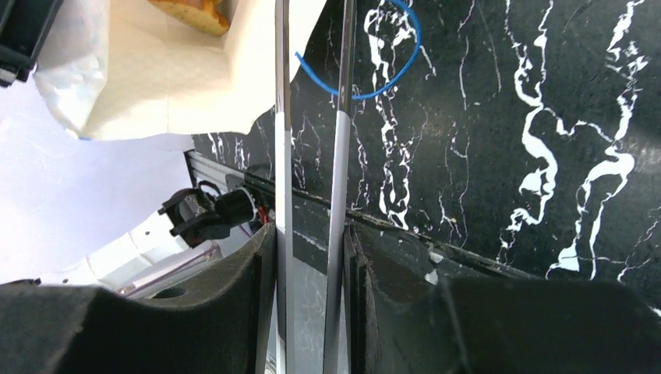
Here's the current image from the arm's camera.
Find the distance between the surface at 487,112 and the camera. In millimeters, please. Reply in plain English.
Looking through the camera, the surface at 487,112 is about 257 mm away.
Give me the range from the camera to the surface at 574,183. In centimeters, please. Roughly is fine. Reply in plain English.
From the lens, the surface at 574,183 is about 23 cm away.
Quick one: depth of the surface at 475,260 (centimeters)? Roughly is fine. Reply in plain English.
Relative to the camera, the surface at 475,260 sits at a depth of 31 cm.
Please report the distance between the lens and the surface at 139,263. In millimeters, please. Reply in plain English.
Measured from the camera, the surface at 139,263 is 506 mm away.
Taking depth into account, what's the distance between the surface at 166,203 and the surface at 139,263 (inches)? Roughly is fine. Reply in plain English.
The distance of the surface at 166,203 from the surface at 139,263 is about 4 in.
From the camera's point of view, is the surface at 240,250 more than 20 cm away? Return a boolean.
False
